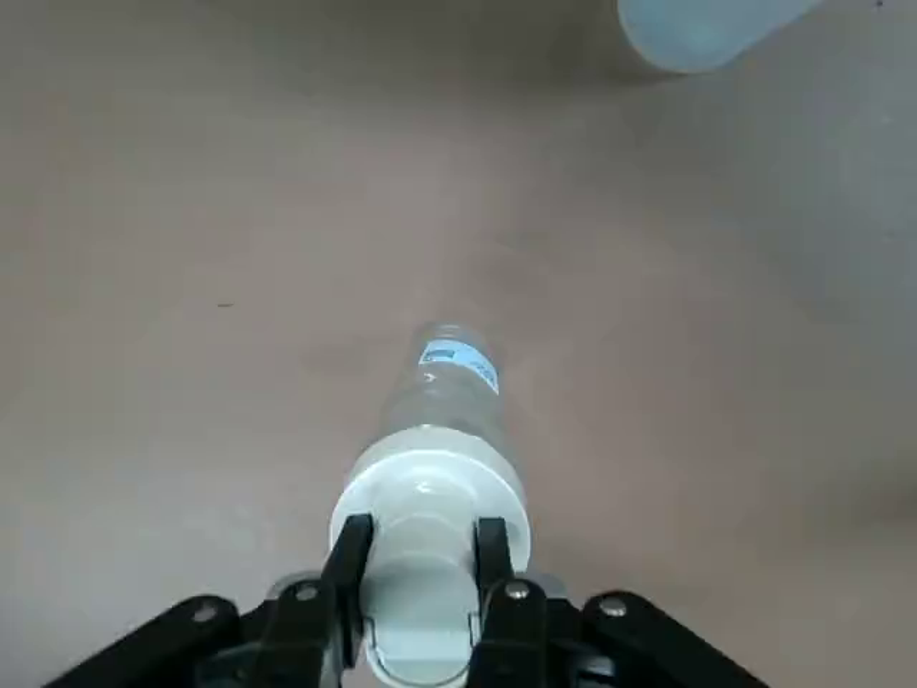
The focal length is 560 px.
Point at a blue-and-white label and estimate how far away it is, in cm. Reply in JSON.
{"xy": [453, 351], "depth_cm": 30.3}
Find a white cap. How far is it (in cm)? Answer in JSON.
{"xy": [427, 479], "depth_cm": 15.5}
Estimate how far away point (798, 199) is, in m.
0.355
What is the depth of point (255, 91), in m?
0.341
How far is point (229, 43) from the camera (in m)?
0.336
